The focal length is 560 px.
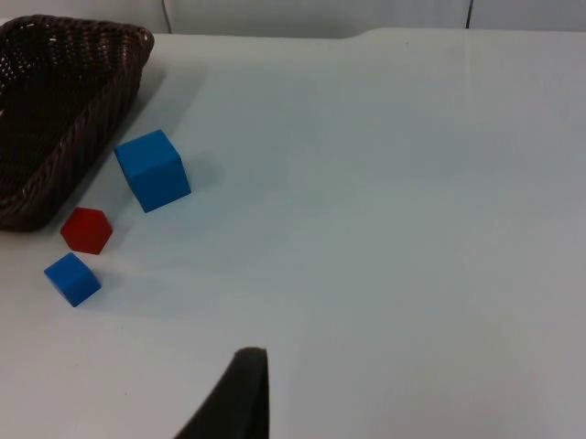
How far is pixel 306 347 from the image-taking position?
17.29 inches

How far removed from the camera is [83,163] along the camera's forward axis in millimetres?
564

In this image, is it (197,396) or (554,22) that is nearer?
(197,396)

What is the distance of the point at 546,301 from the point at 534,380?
0.074 m

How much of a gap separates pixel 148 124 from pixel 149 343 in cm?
28.6

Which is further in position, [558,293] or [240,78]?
[240,78]

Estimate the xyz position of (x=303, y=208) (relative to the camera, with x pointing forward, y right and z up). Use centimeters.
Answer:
(53.6, 1.1, 2.5)

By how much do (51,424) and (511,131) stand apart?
0.508 metres

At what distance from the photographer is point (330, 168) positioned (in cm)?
57.1

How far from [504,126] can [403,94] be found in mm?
118

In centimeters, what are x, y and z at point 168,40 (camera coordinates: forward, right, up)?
(74.8, -16.5, 26.0)

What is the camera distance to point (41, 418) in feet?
1.362

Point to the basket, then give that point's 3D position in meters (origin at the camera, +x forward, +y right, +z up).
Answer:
(55, 110), at (0.643, -0.270, 0.143)

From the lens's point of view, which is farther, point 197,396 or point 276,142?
point 276,142

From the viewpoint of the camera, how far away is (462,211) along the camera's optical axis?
1.710 feet

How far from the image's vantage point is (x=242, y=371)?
101 mm

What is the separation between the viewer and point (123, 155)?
0.528 m

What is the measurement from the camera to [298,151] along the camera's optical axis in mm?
591
